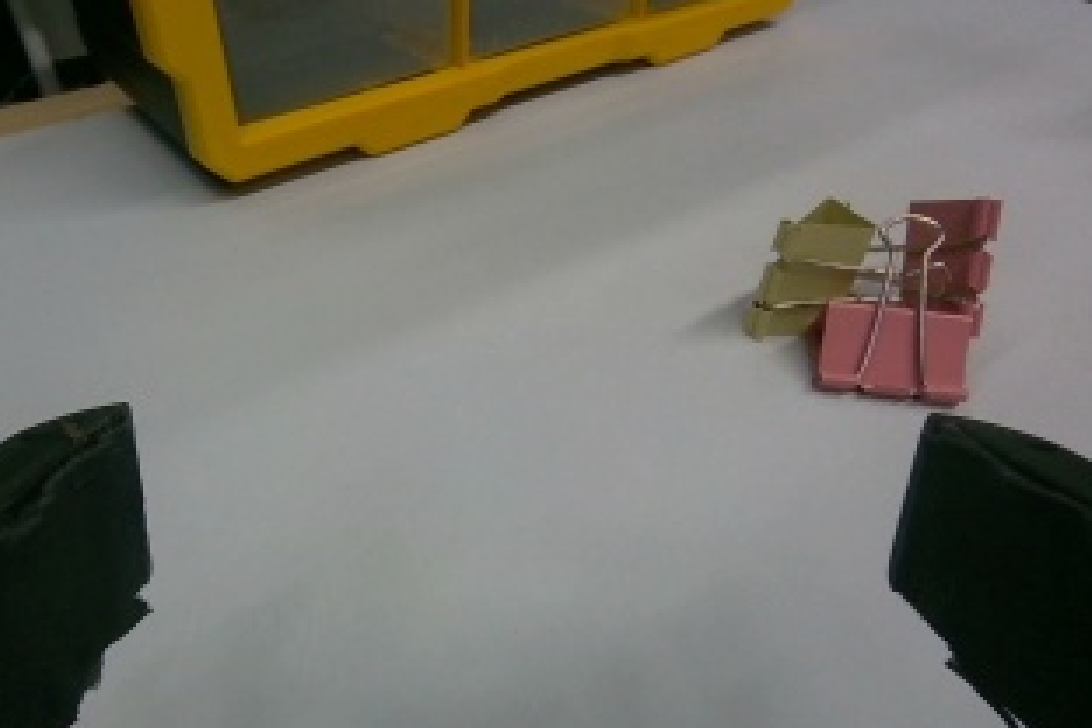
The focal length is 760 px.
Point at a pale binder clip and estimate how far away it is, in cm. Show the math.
Pixel: (820, 243)
Edge pixels: (788, 335), (836, 200)
Size in the image = sqrt((836 - 788)^2 + (335 - 200)^2) = 143 px
True size ≈ 4.5 cm
Depth = focal length * true size / size in the image = 760 * 4.5 / 143 = 23.9 cm
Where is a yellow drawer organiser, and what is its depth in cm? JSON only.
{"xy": [281, 75], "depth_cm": 31.8}
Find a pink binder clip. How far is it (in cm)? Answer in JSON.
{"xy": [894, 341], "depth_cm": 23.1}
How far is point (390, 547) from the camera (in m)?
0.20
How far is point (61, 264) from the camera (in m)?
0.29
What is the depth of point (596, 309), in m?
0.27
